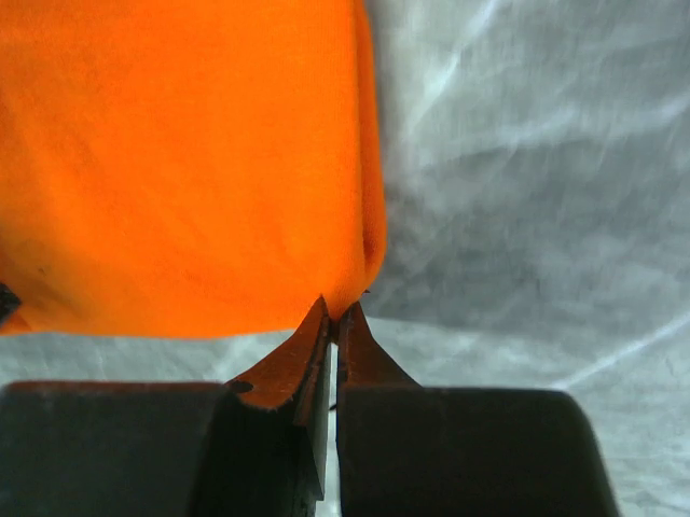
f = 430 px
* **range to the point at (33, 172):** 14.0 centimeters
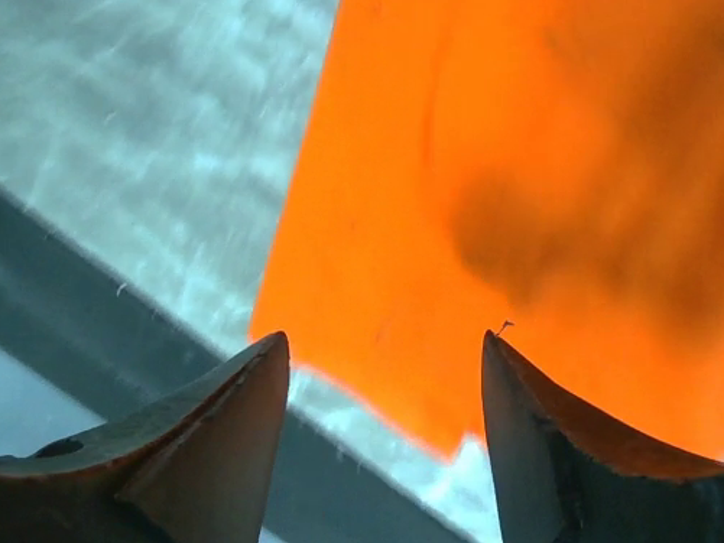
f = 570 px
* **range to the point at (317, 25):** 17.6 centimeters
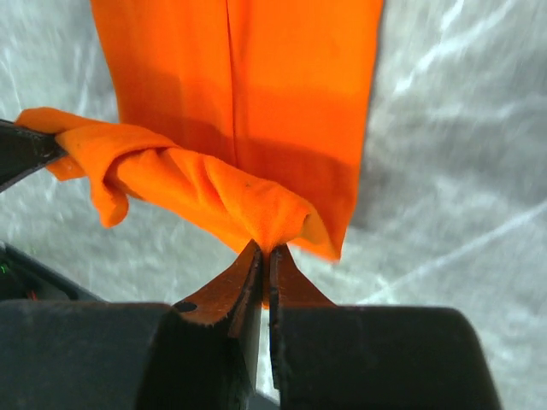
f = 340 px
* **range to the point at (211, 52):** 20.8 centimeters
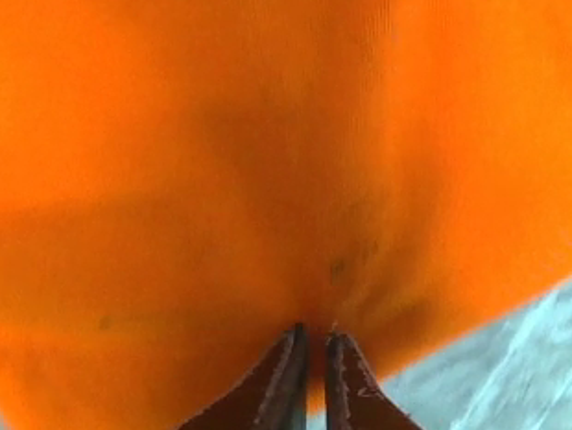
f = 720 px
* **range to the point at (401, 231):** 14.3 centimeters
